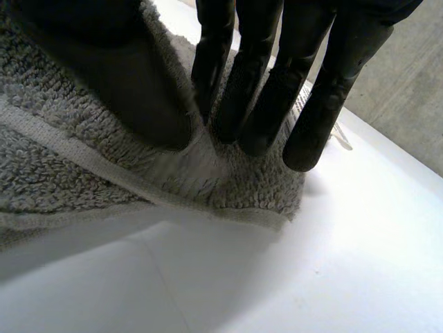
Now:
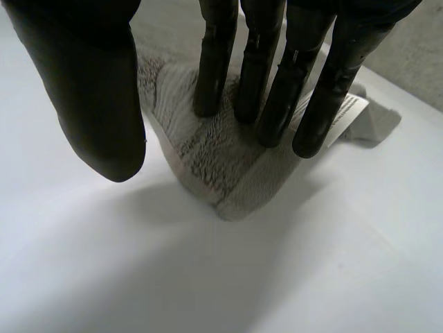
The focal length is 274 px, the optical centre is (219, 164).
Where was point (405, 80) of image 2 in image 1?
[439, 161]
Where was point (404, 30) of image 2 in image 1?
[440, 100]
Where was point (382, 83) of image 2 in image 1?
[410, 163]
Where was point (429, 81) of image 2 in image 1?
out of view
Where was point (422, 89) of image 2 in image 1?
out of view
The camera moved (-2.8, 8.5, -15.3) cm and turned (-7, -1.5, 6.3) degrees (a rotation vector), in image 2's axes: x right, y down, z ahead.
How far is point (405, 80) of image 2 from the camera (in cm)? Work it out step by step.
Match in image 1: (439, 161)
Lens distortion: small
Without the rotation = (439, 161) rotated by (7, 1.5, -6.3) degrees = (451, 101)
Disparity in x = 451 − 405 = 46 px
Pixels from centre = 451 − 219 = 232 px
Depth = (focal length × move right − pixels from centre × move ahead) / disparity = (274 × (-2.8) − 232 × (-15.3)) / 46 = (-767.2 − (-3549.6)) / 46 = 2782.4 / 46 = 60.5 cm
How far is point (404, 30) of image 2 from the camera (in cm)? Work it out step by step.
Match in image 1: (440, 100)
Lens distortion: small
Without the rotation = (440, 100) rotated by (7, 1.5, -6.3) degrees = (451, 35)
Disparity in x = 451 − 404 = 47 px
Pixels from centre = 451 − 219 = 232 px
Depth = (focal length × move right − pixels from centre × move ahead) / disparity = (274 × (-2.8) − 232 × (-15.3)) / 47 = (-767.2 − (-3549.6)) / 47 = 2782.4 / 47 = 59.2 cm
